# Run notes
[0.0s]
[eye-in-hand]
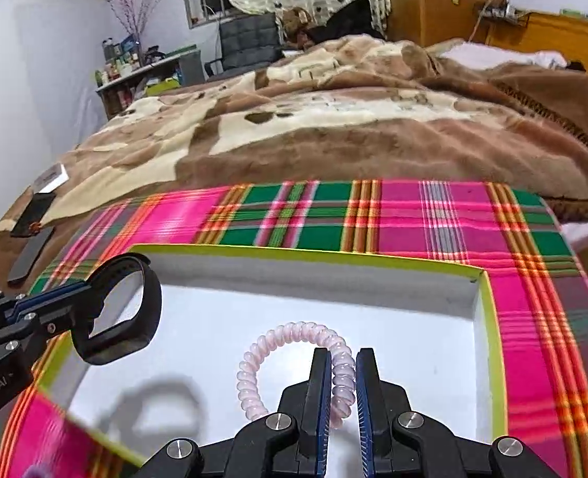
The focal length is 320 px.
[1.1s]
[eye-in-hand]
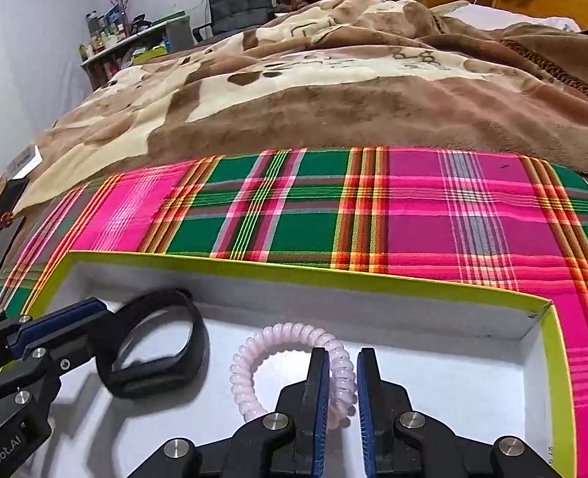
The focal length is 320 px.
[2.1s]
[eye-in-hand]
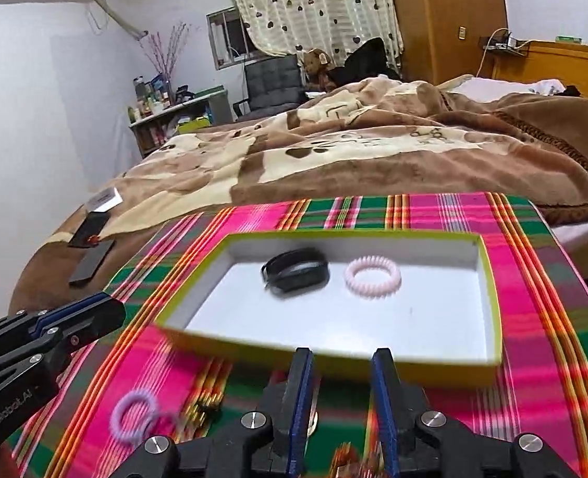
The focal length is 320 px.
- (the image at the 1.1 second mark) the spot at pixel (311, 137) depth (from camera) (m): 0.41
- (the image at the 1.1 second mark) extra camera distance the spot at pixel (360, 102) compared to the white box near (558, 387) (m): 0.39
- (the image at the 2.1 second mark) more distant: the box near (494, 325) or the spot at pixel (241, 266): spot at pixel (241, 266)
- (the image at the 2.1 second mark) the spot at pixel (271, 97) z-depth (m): 2.38
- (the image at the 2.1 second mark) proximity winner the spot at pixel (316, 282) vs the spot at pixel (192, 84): spot at pixel (316, 282)
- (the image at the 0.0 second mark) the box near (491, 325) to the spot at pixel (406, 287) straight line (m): 0.06
